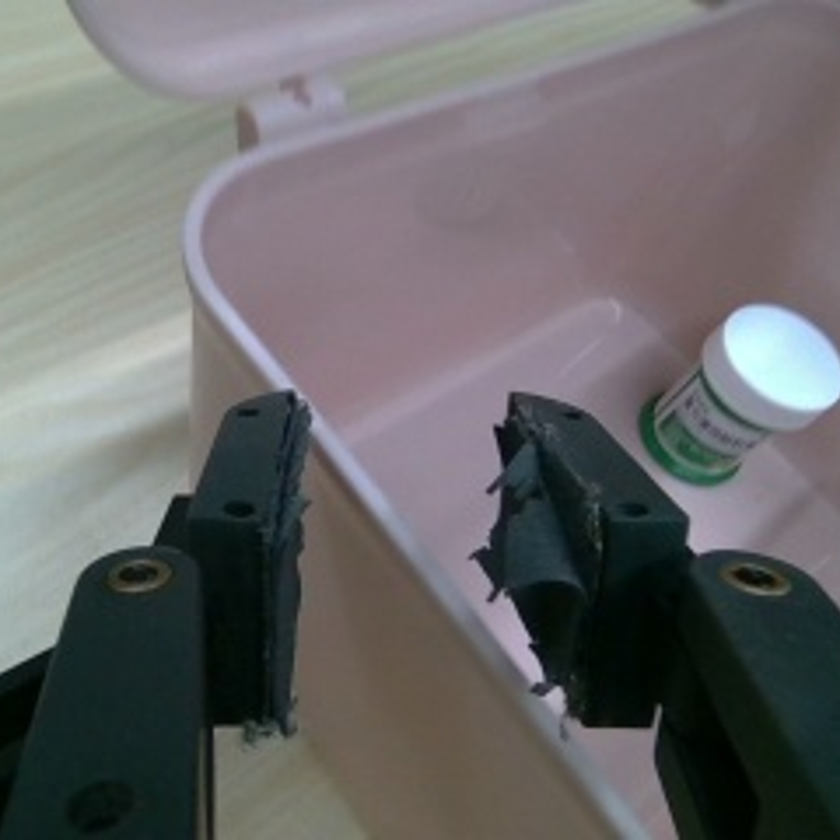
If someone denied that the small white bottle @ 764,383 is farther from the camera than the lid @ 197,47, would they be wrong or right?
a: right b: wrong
b
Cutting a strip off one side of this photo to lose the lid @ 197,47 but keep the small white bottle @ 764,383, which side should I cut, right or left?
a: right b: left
b
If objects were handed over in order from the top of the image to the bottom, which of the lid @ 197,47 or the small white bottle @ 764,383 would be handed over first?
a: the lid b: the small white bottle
a
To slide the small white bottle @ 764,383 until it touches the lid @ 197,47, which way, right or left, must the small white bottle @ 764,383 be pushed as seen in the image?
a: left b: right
a
